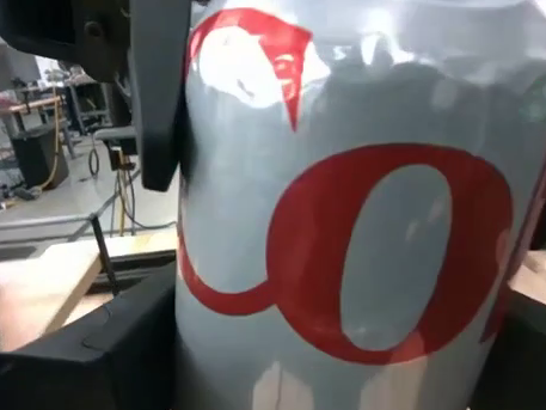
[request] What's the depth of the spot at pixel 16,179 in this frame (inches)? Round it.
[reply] 150 inches
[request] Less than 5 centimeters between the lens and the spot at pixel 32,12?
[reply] Nope
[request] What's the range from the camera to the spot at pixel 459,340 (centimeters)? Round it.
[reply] 6 centimeters
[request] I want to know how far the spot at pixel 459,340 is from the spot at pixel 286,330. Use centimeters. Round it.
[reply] 3 centimeters
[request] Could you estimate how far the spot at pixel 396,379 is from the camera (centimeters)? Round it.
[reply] 6 centimeters
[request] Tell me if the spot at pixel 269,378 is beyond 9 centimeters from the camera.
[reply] Nope
